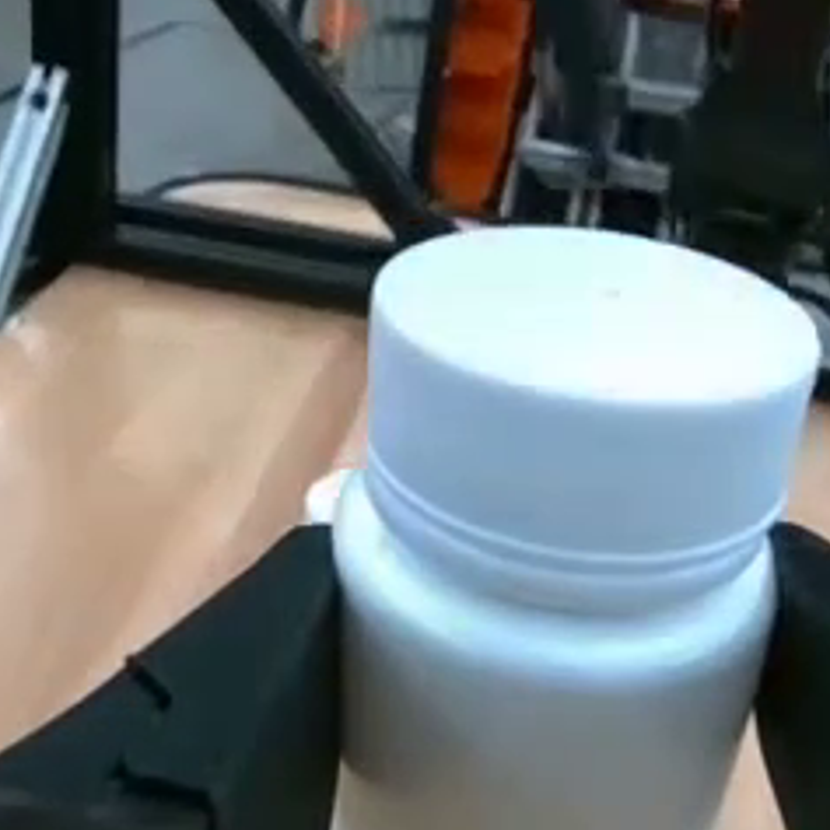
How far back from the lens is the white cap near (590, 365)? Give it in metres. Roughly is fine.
Maybe 0.08 metres.
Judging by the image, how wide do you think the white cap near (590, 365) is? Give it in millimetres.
I'd say 32 millimetres.
